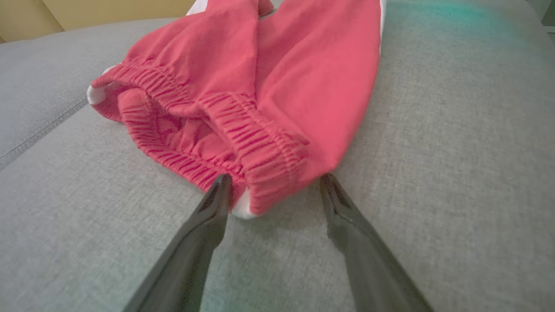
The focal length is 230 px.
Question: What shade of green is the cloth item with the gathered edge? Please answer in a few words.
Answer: It is pinkish red, not green.

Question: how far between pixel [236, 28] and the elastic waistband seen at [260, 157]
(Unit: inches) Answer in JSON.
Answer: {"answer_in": 4.5}

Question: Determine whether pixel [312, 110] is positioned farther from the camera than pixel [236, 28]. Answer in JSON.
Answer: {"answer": false}

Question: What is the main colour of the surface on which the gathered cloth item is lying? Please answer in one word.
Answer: Grey

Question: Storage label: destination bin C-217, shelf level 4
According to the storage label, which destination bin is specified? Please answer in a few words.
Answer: Bin C-217

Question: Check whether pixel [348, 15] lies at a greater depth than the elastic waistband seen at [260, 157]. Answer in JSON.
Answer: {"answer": true}

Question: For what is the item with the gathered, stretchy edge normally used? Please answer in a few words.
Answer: Wearing as clothing

